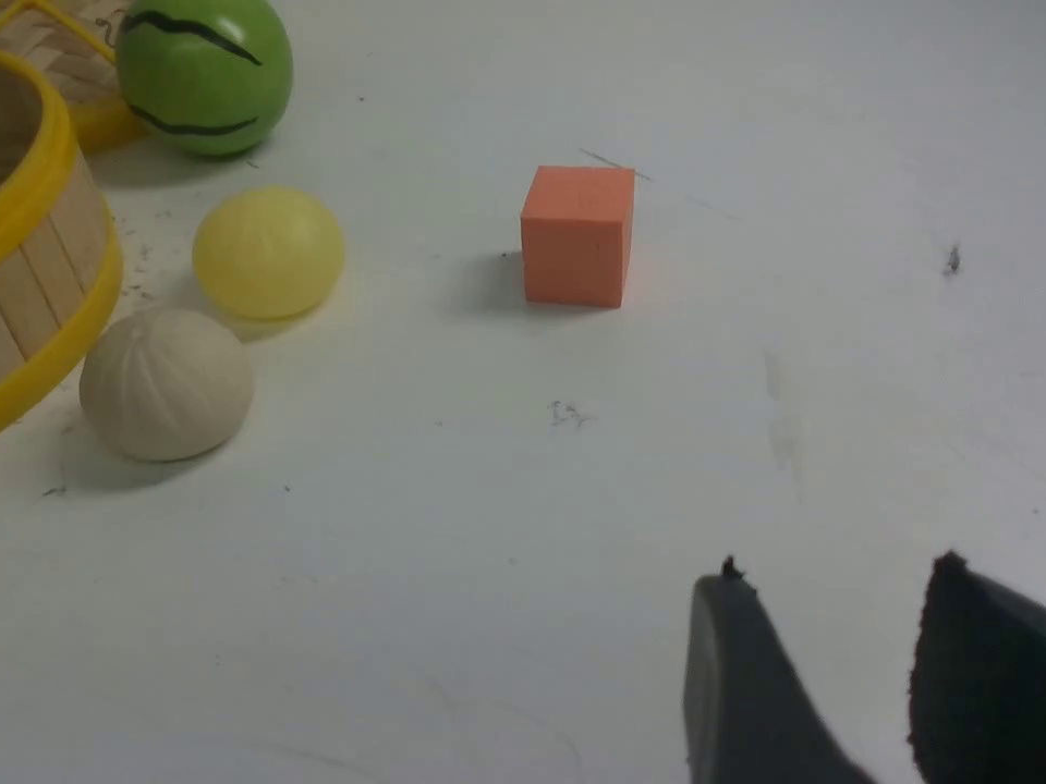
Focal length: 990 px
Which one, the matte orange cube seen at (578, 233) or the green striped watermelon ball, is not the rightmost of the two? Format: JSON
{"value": "the green striped watermelon ball"}

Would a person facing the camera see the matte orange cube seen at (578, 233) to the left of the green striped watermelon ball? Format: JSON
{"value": "yes"}

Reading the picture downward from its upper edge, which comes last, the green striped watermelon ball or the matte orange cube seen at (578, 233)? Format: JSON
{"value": "the matte orange cube"}

